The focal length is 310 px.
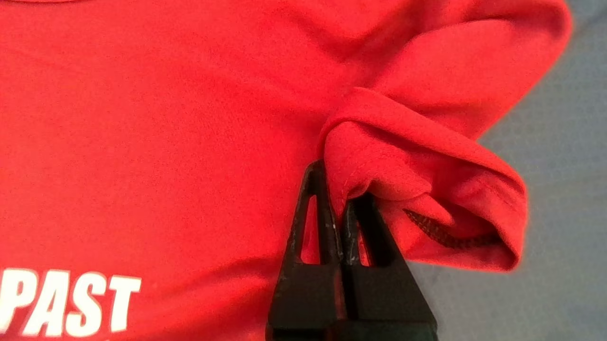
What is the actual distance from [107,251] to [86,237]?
1.0cm

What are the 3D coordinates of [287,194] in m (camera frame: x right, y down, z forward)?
(-0.008, 0.011, 0.144)

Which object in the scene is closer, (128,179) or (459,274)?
(128,179)

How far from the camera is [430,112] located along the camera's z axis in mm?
142

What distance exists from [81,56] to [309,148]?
10.2 cm

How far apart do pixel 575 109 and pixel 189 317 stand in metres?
0.236

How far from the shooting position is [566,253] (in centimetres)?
19.8

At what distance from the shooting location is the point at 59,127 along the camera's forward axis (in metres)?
0.125

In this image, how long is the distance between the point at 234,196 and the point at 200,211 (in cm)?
1.7

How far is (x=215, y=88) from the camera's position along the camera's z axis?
0.131 m

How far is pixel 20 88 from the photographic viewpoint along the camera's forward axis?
0.122 meters

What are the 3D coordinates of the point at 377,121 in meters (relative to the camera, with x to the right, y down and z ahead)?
(0.029, -0.020, 0.122)

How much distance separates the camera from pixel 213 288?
0.459 ft

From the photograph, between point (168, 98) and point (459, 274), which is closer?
point (168, 98)

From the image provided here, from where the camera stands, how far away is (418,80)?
0.135m

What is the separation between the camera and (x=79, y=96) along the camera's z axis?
0.411 ft
